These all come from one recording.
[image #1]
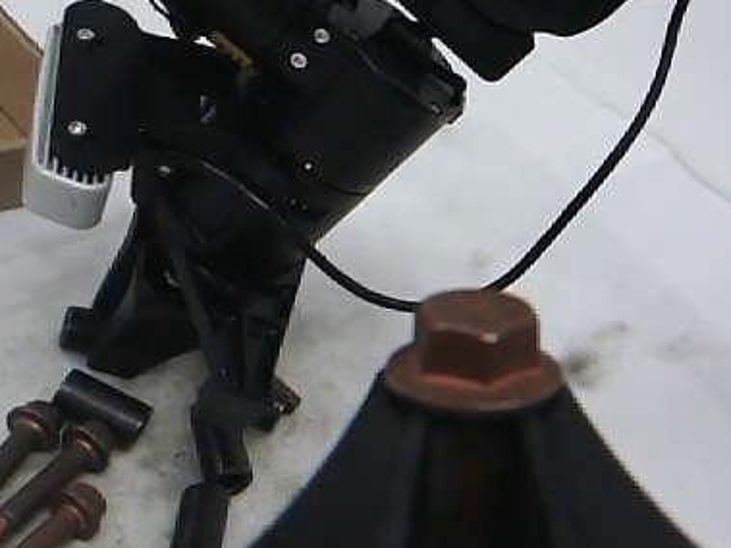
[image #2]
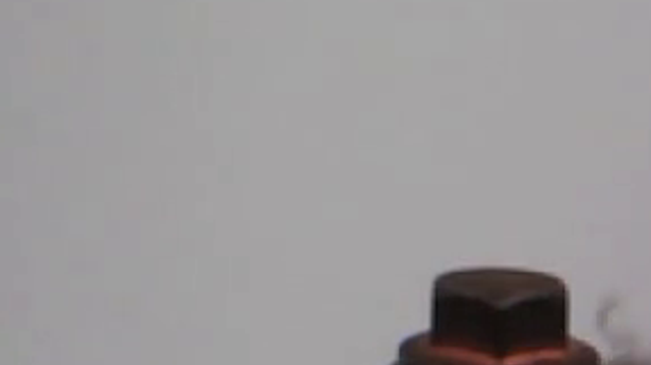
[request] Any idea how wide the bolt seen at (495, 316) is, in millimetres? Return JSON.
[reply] {"value_mm": 13}
